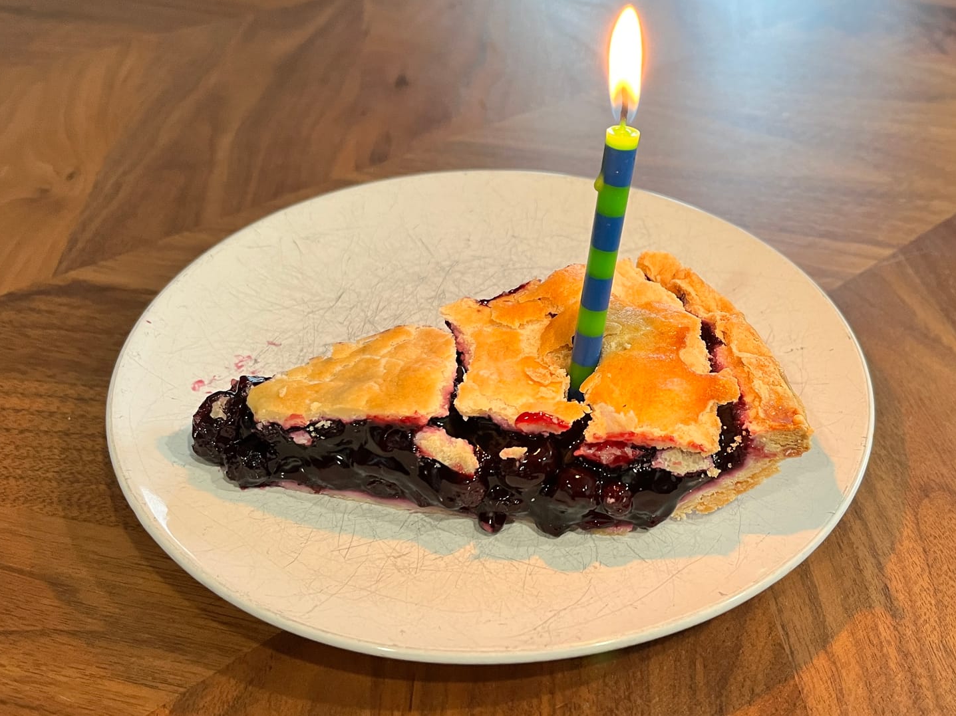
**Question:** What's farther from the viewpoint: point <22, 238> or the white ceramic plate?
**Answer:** point <22, 238>

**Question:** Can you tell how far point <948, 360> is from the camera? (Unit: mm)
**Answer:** 312 millimeters

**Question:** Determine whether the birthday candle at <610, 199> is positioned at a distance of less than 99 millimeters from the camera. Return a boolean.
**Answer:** false

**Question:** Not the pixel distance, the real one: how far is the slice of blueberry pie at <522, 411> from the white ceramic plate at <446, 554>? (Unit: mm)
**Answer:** 37 millimeters

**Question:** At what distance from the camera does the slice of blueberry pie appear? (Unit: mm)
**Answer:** 244 millimeters

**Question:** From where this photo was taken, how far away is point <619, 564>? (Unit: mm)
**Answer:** 240 millimeters

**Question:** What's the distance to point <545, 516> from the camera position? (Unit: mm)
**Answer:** 246 millimeters

